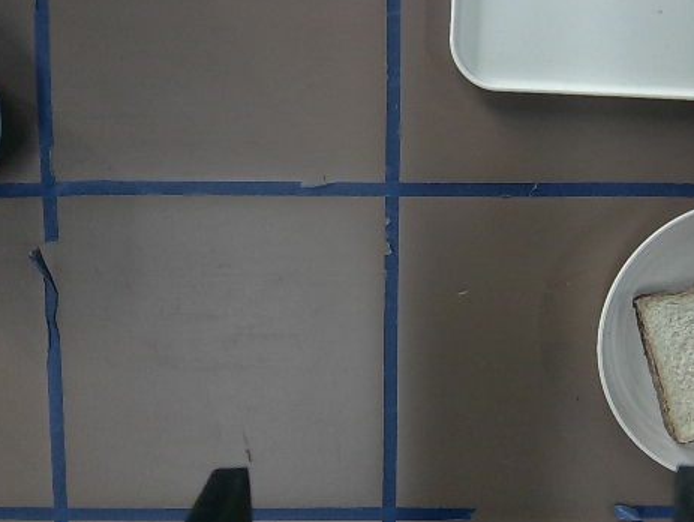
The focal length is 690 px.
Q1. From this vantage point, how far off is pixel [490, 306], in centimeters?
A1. 49.3 centimeters.

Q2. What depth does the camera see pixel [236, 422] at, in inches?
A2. 20.3 inches.

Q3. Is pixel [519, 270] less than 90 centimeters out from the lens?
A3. Yes.

